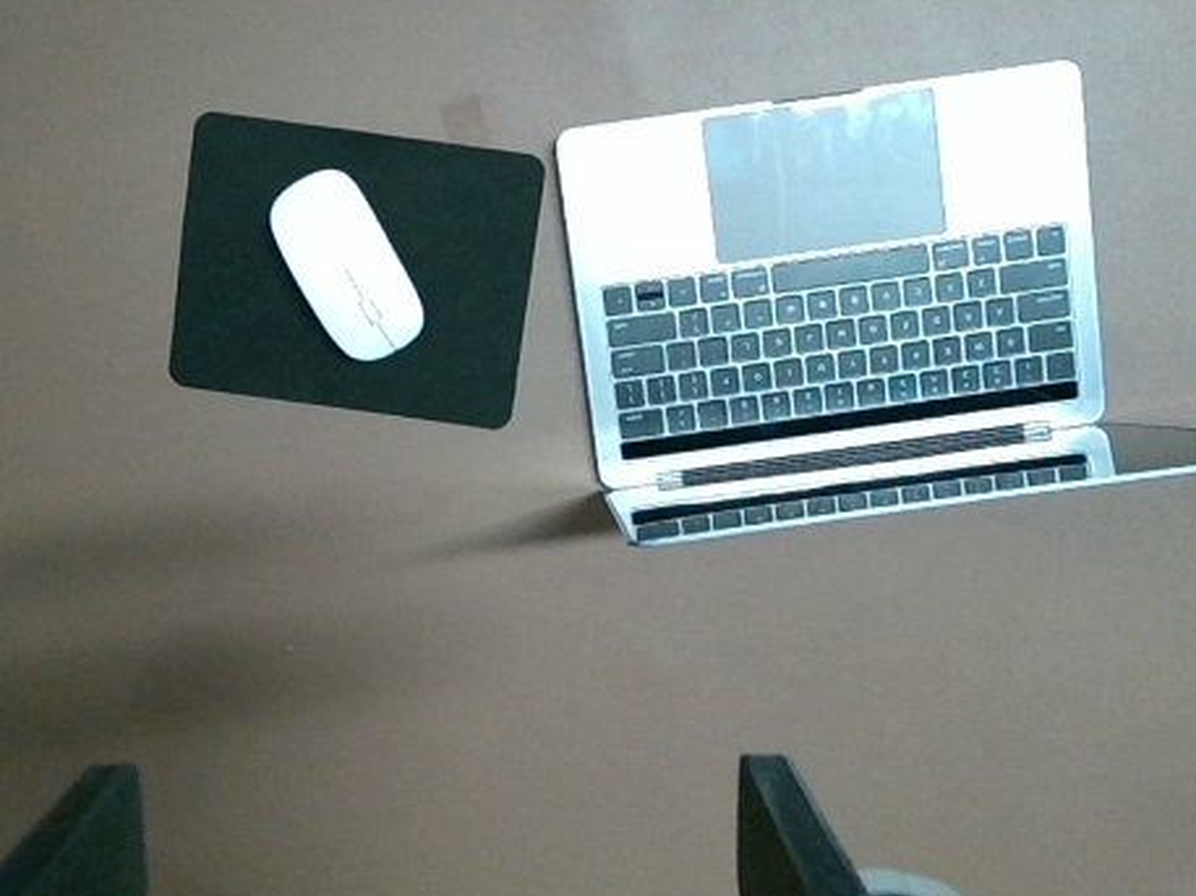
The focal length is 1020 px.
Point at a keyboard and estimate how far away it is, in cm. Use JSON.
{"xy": [938, 325], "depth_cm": 59.0}
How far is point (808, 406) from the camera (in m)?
0.596
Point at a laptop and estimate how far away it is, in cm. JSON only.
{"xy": [842, 299], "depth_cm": 58.9}
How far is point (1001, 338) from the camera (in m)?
0.590
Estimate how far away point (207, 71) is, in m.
0.585
